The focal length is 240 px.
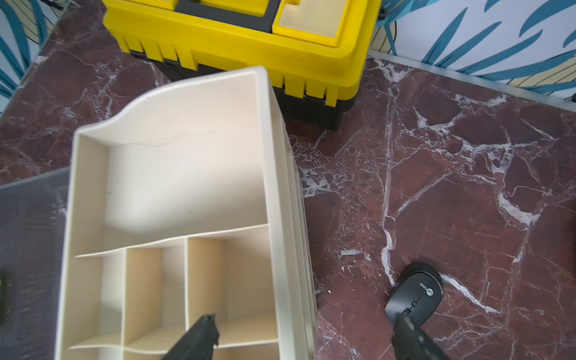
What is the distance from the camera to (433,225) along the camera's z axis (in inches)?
15.02

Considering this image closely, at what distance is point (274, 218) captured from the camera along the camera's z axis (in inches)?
5.05

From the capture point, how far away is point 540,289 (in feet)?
1.112

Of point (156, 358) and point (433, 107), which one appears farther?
point (433, 107)

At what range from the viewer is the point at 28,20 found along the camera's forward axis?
0.604 meters

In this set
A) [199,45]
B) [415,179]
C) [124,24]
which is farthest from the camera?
[415,179]

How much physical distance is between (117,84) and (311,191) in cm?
45.0

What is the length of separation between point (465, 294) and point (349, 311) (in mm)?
181

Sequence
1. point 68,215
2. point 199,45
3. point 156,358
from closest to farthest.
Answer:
1. point 156,358
2. point 68,215
3. point 199,45

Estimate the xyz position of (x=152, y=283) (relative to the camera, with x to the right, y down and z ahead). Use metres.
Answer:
(-0.095, 0.069, 0.176)

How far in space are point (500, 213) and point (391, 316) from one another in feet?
0.780

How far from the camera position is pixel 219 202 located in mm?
192

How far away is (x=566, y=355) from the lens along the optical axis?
12.43 inches

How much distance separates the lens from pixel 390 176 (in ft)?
1.342

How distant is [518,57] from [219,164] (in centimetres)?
51.5

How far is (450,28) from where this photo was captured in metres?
0.396

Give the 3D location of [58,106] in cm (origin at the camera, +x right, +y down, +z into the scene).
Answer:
(-46.8, -14.0, 53.3)

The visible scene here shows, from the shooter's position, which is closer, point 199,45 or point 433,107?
point 199,45

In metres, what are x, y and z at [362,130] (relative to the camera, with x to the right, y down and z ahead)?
(0.136, -0.083, 0.435)

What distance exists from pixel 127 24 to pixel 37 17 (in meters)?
0.489

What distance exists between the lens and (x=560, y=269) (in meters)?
0.341

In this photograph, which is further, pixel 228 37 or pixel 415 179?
pixel 415 179

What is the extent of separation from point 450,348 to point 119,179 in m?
0.466
